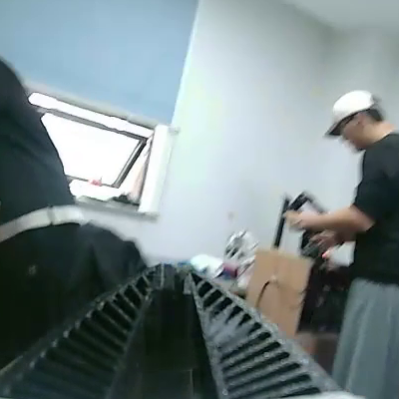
The picture puts the shirt near <6, 137> at a depth of 4.5 feet.
Point <243, 110> sits 10.1 feet from the camera.
The actual distance between the shirt near <6, 137> and point <164, 30> is close to 5.3 feet.
The distance separating point <38, 295> and point <311, 47> is roughly 8.9 feet.
In this image, the depth of point <393, 362> is roughly 6.3 feet.
From the camera's viewpoint, the closer of point <256, 125> and point <38, 295> is point <38, 295>.
Point <164, 30> is at a depth of 8.9 feet.
